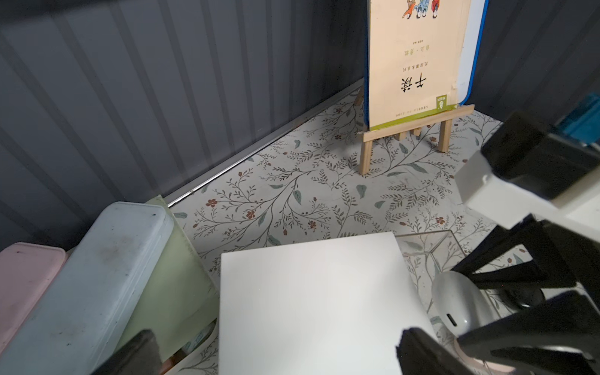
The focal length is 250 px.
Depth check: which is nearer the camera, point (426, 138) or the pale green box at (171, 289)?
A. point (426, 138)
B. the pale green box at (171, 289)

B

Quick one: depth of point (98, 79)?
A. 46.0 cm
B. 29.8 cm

B

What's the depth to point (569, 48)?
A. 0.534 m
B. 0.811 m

A

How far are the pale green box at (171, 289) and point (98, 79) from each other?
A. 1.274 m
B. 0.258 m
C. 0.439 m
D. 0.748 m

B

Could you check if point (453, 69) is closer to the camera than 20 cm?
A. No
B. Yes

A

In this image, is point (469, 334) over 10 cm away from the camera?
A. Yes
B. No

A

